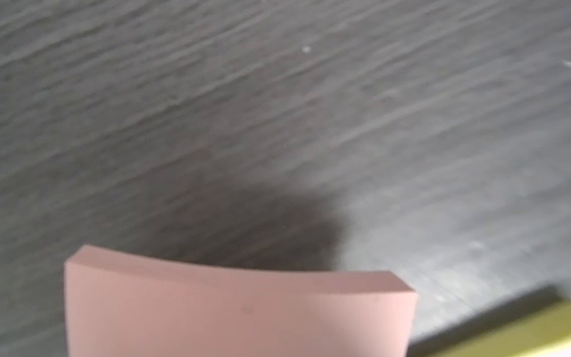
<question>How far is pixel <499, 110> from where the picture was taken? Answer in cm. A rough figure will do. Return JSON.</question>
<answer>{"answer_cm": 11}</answer>
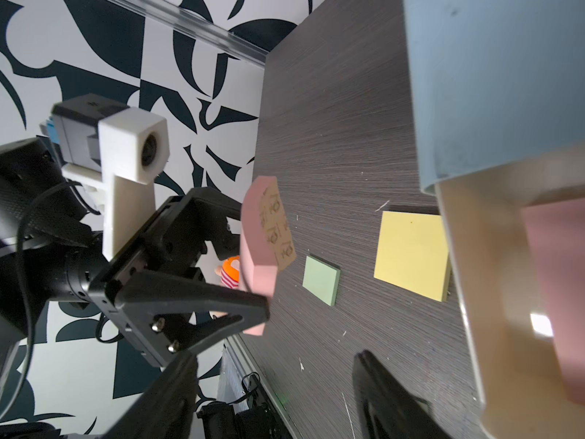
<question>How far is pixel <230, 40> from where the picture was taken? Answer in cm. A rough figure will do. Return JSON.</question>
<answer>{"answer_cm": 64}</answer>
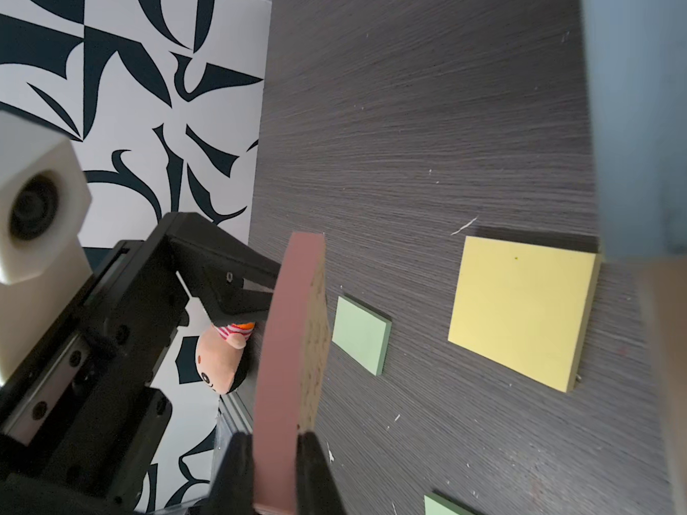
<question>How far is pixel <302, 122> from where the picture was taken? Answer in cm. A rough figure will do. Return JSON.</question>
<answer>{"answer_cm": 50}</answer>
